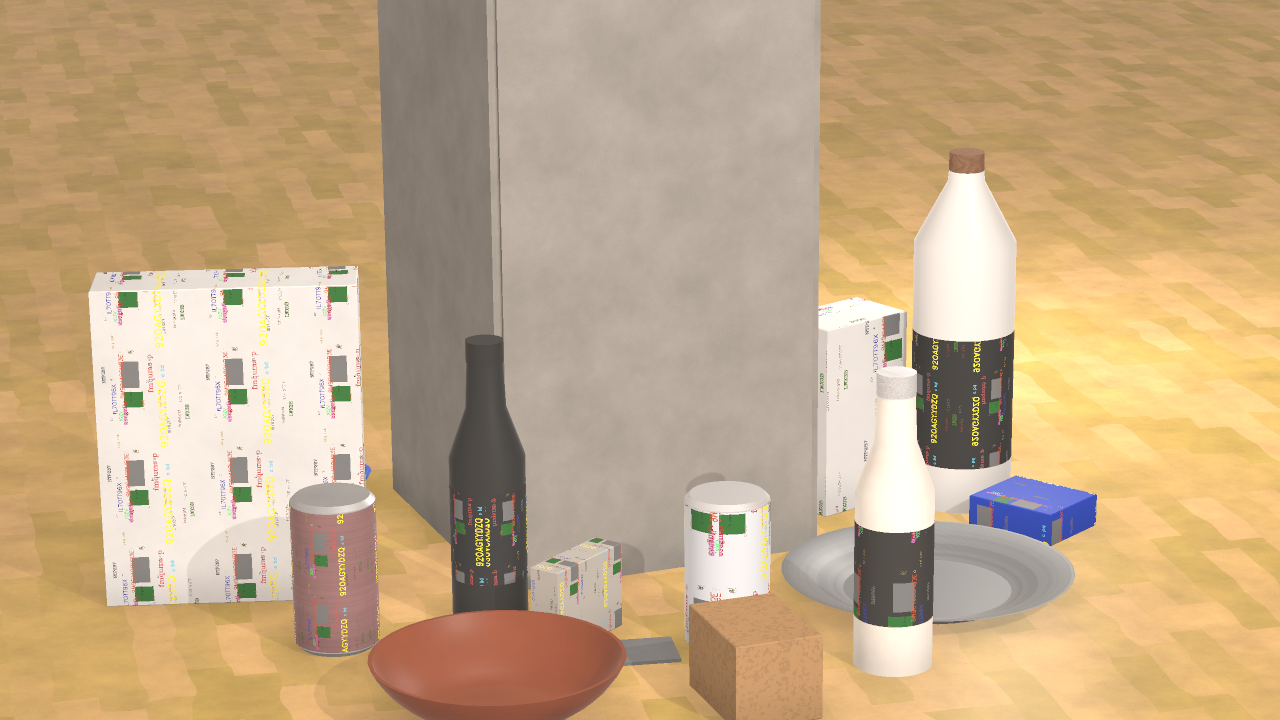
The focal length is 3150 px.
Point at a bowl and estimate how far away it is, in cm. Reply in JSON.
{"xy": [497, 665], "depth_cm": 237.4}
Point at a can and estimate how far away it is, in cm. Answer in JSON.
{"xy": [725, 543], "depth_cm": 238.8}
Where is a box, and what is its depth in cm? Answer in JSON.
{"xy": [1034, 509], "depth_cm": 265.3}
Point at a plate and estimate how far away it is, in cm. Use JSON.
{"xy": [963, 571], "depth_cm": 258.1}
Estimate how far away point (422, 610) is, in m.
2.517
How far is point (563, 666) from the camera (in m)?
2.360
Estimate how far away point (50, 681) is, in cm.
238.0
